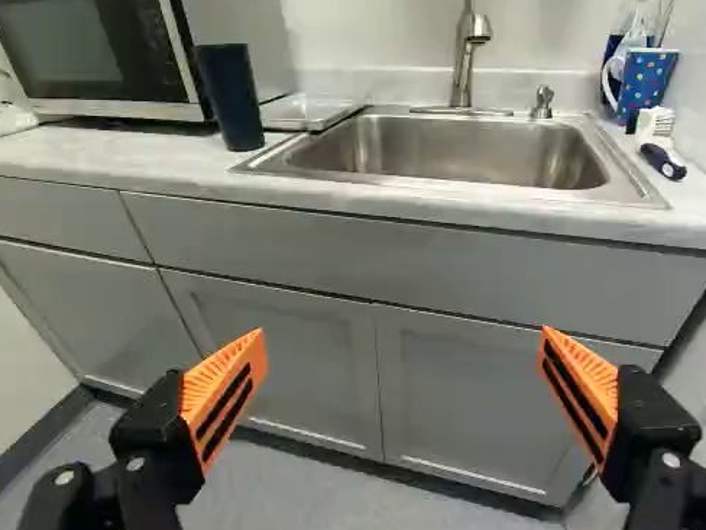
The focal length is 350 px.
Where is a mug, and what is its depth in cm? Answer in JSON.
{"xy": [648, 68], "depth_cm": 66.4}
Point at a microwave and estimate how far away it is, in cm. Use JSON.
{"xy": [99, 28], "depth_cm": 63.5}
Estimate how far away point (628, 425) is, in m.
0.111
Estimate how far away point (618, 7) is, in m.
0.764
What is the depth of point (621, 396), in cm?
12.2
